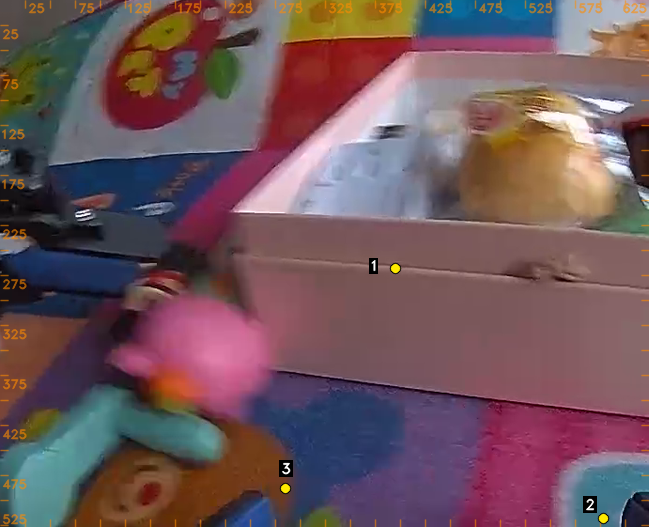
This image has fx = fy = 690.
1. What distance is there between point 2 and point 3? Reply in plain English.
Looks like 10.0 cm.
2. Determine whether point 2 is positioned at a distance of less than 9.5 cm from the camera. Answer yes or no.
No
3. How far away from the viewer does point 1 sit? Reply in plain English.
It's about 22.1 cm away.
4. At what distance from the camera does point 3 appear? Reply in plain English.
It's roughly 21.8 cm from the lens.
